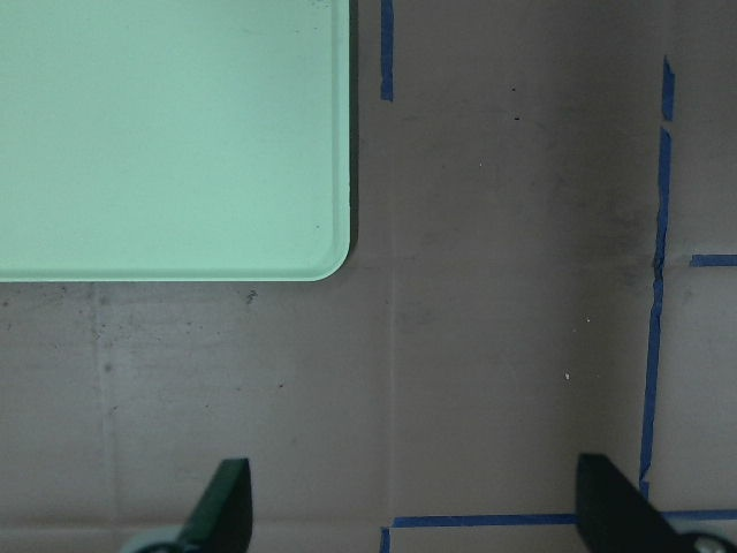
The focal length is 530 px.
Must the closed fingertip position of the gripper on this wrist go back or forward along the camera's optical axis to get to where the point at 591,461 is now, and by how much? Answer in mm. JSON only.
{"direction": "back", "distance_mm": 20}

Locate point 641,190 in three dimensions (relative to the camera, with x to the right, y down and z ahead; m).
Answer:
(0.226, -0.070, 0.452)

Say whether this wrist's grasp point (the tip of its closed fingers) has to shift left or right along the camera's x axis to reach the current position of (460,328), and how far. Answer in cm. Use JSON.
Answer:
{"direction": "right", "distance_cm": 6.2}

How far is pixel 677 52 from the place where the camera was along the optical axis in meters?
0.440

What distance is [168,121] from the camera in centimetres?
43.3

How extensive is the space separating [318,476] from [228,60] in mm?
361

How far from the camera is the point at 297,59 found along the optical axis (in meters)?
0.432

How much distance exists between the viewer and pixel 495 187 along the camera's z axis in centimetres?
44.8

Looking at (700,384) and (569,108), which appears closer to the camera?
(569,108)

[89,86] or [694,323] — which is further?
[694,323]

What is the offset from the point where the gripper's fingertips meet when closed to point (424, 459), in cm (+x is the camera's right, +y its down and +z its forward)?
(3.3, 10.6, 31.4)

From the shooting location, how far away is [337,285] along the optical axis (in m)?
0.453

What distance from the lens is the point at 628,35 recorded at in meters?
0.437

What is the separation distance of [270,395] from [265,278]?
103 millimetres

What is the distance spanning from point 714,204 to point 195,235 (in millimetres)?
442

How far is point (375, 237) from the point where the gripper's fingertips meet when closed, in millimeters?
304

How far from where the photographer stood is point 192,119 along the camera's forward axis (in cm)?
43.3

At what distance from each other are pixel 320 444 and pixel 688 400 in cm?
33.0

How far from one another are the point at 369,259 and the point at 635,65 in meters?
0.274

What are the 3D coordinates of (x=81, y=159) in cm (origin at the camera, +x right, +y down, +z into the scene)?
(-24.0, -9.3, 43.3)

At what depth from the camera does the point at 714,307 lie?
46.5cm

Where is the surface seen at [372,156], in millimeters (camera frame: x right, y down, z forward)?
(-3, -97, 442)

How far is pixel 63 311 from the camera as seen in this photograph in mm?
448

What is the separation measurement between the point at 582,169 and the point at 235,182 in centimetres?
29.1

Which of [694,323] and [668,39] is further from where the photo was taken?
[694,323]
